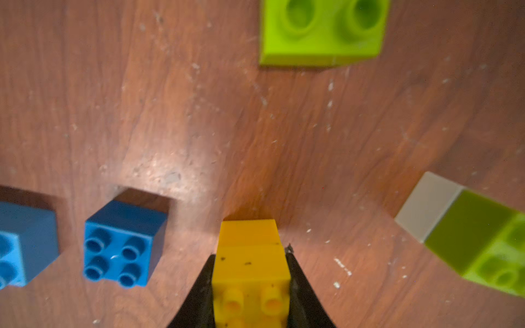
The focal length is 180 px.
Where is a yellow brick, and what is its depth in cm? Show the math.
Pixel: (250, 280)
Endpoints: (213, 274), (289, 274)
Size in the image = 289 - 213 = 76 px
Real size ≈ 3.1 cm
Distance = focal length · real size / size in the image = 180 · 3.1 / 76 = 7.3 cm
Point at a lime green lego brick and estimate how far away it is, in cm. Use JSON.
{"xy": [312, 32], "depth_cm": 4.6}
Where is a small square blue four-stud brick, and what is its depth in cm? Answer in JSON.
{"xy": [124, 229], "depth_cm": 8.8}
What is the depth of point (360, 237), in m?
0.114
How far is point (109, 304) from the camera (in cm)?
12.5
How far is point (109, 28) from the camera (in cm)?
7.8
